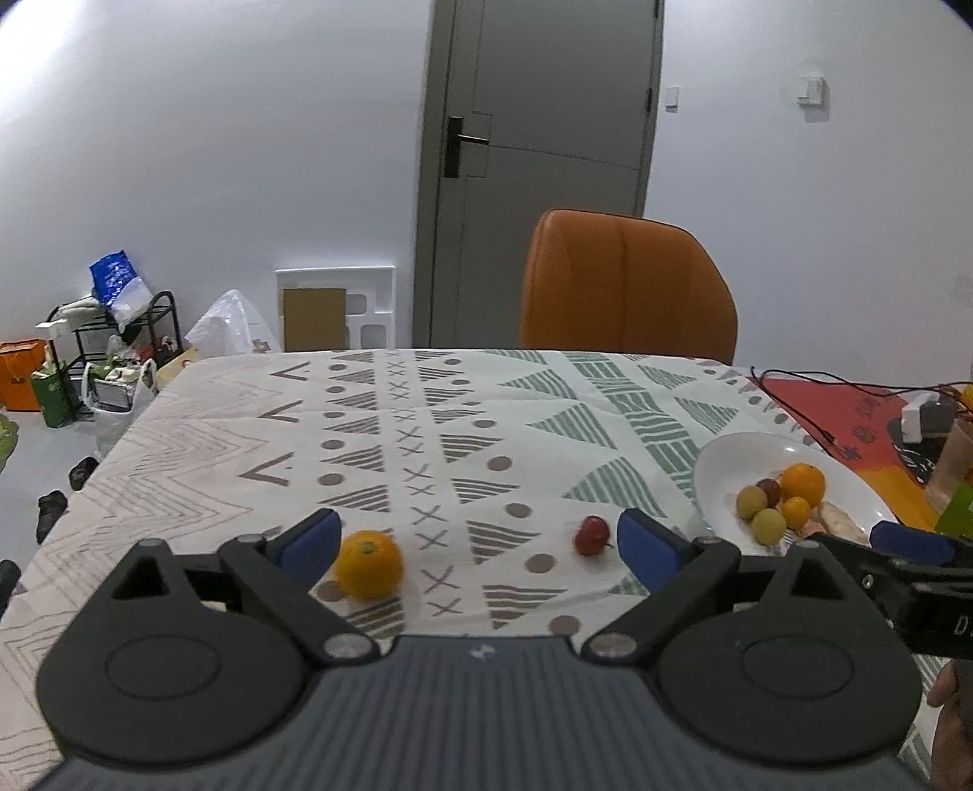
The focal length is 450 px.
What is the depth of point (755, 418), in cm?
43.6
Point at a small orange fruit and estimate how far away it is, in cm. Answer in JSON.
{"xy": [795, 509], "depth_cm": 28.0}
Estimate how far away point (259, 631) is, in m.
0.057
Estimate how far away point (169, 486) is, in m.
0.277
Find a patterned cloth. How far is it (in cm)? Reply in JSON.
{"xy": [481, 457], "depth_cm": 34.4}
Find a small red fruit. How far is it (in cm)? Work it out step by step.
Pixel: (593, 536)
Opposite edges: (583, 555), (602, 518)
Size in pixels = sqrt((602 - 583)^2 + (555 - 518)^2) = 42 px
True size ≈ 2.6 cm
Distance from the camera = focal length * true size / size in pixels = 450 * 2.6 / 42 = 27.9 cm
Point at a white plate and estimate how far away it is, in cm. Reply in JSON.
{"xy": [731, 462], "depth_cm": 32.8}
